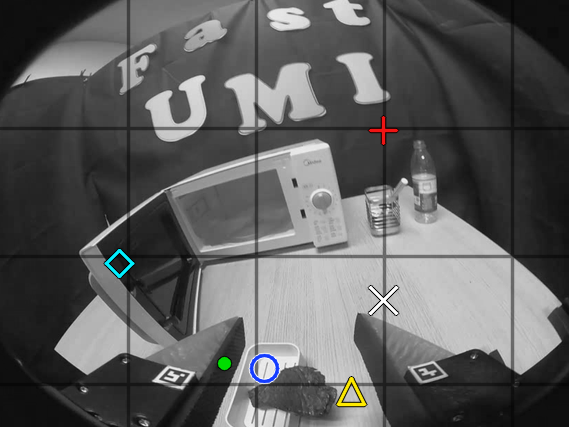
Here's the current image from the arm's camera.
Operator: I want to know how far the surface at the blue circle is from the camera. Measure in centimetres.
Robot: 22.7 cm
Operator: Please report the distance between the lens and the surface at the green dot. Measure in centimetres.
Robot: 8.6 cm
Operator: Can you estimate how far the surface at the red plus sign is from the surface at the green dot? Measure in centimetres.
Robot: 91.9 cm
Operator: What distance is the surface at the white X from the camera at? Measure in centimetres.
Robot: 29.3 cm
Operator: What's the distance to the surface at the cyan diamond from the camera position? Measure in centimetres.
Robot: 22.3 cm
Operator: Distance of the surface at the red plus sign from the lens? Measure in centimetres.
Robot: 77.0 cm
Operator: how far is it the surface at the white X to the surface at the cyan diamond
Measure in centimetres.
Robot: 37.1 cm
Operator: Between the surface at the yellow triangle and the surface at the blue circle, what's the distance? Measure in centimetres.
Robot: 11.9 cm
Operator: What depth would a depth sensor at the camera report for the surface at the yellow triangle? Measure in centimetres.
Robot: 16.4 cm
